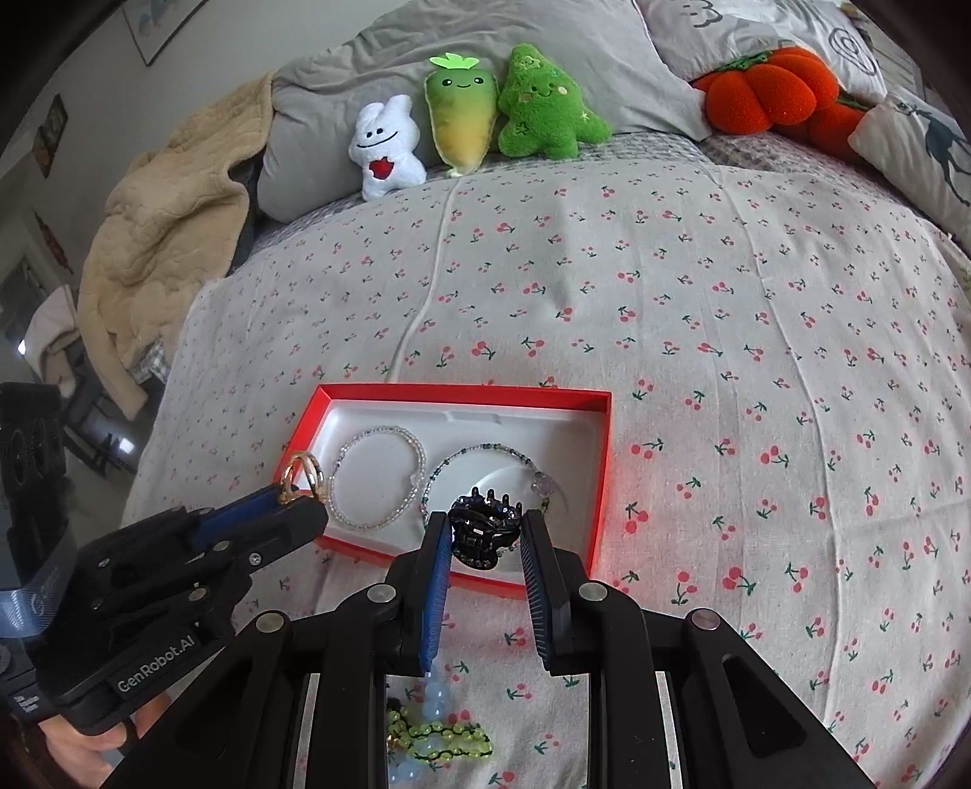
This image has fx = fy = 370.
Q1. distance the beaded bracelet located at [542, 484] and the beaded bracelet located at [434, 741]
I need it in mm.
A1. Approximately 146 mm

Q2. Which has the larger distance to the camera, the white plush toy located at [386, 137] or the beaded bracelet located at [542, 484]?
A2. The white plush toy

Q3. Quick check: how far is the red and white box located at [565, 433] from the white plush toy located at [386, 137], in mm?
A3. Approximately 545 mm

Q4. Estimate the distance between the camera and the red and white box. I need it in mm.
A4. Approximately 174 mm

